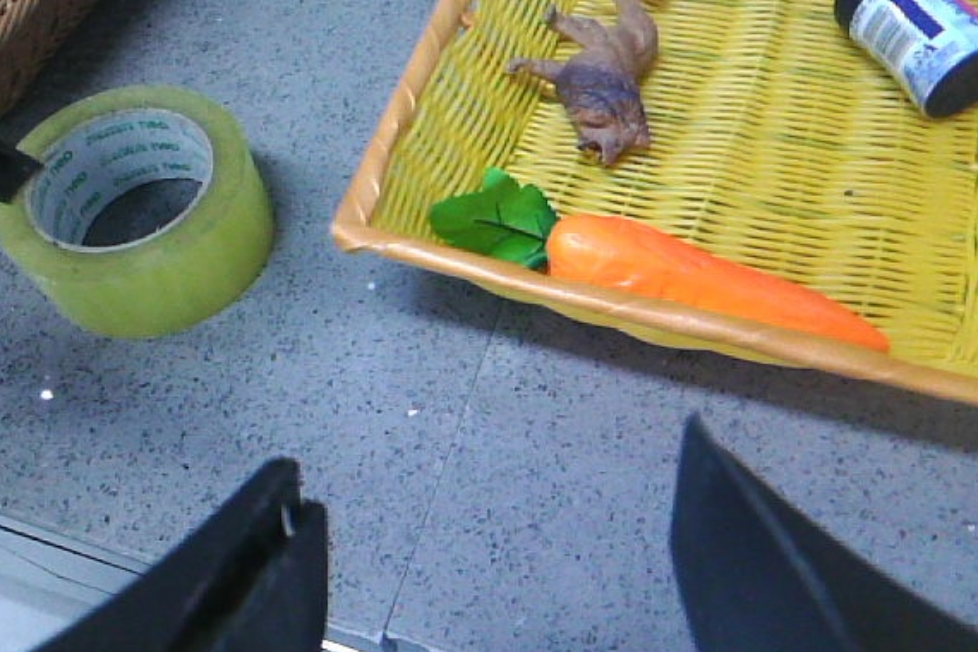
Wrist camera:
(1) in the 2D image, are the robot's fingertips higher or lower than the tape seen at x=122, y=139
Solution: lower
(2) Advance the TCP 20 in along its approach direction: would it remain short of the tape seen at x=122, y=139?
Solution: no
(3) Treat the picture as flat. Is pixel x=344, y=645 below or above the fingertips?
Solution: below
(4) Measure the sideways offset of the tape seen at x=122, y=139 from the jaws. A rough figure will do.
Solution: left: 17 cm
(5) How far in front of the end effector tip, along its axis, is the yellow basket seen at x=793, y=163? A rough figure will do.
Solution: 30 cm
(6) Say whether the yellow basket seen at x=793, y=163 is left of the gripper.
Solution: no
